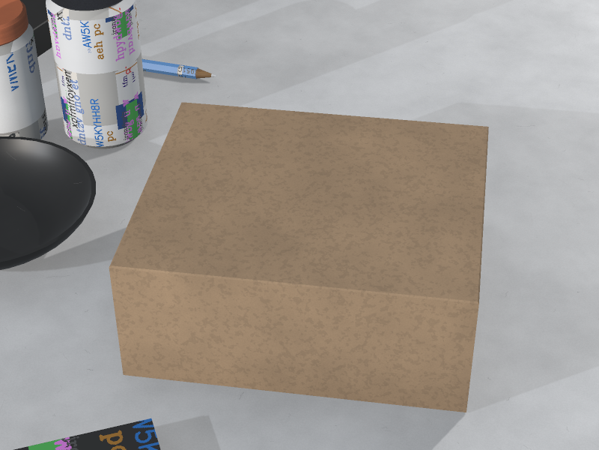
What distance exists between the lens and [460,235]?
66.0cm

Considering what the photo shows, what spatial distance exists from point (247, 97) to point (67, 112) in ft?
0.480

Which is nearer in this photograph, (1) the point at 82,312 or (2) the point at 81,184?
(1) the point at 82,312

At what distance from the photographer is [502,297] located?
2.442 ft

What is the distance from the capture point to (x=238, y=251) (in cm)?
65.0

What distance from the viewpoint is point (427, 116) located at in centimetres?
91.0

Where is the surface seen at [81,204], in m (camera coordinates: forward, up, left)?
(0.792, 0.014, 0.144)

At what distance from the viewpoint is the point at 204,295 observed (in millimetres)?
643

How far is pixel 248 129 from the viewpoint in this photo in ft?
2.449

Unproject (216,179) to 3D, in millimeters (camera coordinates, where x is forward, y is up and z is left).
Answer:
(704, 27, 49)

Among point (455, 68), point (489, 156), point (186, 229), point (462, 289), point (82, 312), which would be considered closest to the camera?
point (462, 289)

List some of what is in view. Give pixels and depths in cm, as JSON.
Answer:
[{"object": "pencil", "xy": [174, 70], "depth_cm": 95.3}]

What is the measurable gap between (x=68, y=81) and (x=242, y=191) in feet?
0.697

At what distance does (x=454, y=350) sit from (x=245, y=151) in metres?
0.184

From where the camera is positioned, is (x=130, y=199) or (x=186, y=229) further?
(x=130, y=199)

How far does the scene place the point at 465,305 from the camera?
61.9 cm

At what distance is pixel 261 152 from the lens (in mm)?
726

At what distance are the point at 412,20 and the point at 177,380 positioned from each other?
46.7 cm
